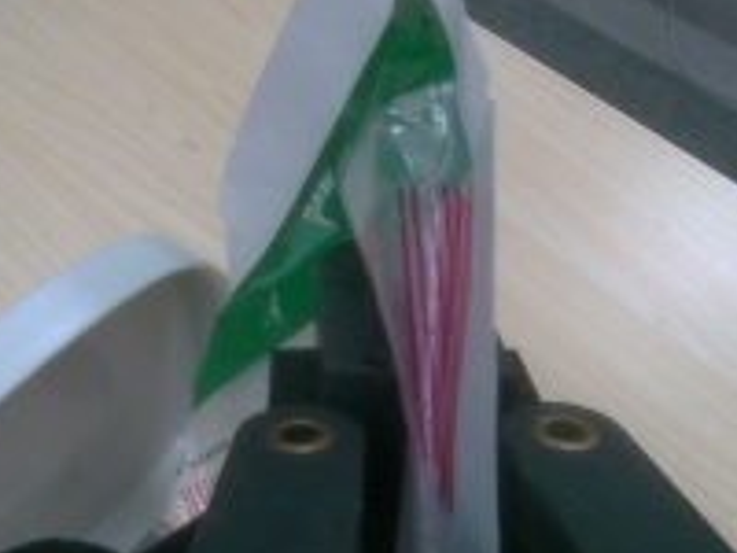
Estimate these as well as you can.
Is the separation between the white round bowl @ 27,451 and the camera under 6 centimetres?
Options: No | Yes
No

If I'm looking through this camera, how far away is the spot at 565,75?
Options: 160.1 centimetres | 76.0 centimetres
160.1 centimetres

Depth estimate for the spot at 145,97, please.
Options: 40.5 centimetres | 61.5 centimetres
40.5 centimetres

